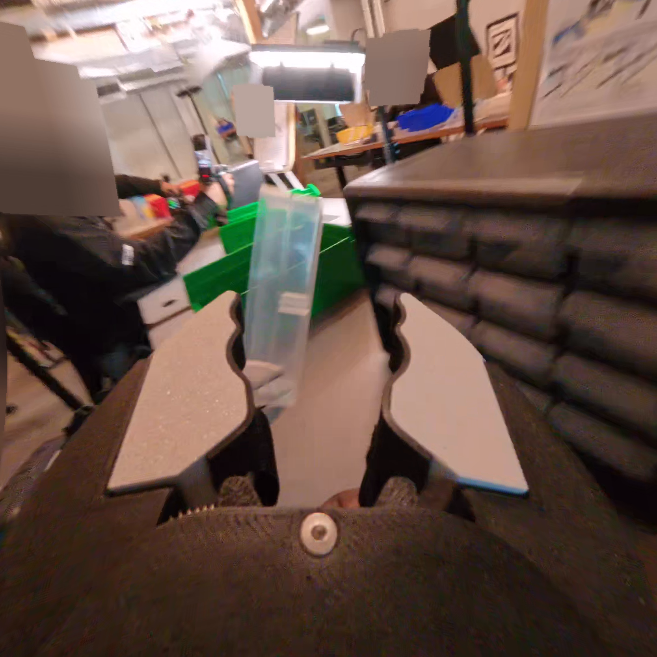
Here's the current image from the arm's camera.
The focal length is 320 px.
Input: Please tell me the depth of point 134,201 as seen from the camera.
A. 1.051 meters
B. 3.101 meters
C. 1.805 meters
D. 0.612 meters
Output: C. 1.805 meters
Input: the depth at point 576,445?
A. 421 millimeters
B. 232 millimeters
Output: B. 232 millimeters
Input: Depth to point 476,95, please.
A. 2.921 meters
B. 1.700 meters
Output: B. 1.700 meters
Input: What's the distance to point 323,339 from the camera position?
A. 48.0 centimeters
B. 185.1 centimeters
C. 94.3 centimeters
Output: A. 48.0 centimeters
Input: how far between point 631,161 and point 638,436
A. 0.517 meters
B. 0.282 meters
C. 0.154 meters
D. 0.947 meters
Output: C. 0.154 meters
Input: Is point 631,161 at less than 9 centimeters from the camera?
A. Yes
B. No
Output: B. No
